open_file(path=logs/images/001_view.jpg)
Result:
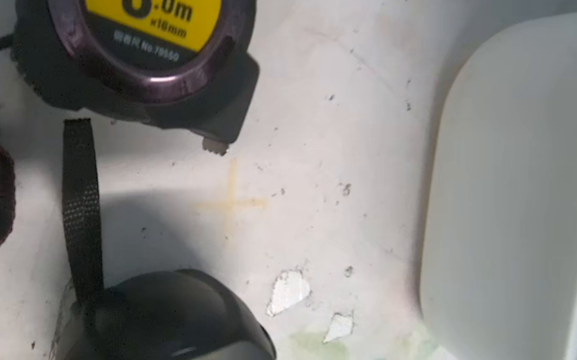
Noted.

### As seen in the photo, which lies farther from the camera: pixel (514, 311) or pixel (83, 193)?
Pixel (514, 311).

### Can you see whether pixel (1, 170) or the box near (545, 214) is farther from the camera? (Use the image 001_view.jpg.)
The box near (545, 214).

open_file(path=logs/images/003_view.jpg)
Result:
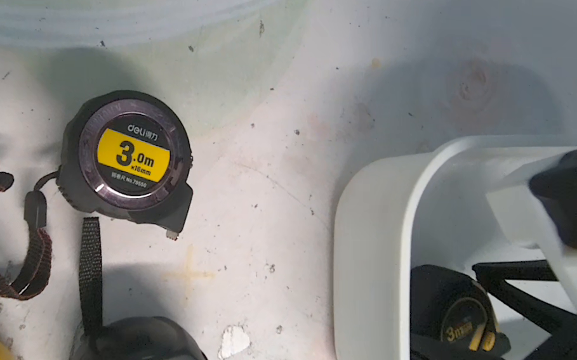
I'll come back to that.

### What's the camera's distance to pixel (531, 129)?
39.0 cm.

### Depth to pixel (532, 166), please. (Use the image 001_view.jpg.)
16.9 cm.

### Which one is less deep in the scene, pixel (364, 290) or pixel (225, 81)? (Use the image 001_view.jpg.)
Pixel (225, 81).

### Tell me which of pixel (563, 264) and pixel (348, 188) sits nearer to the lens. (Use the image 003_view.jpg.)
Pixel (563, 264).

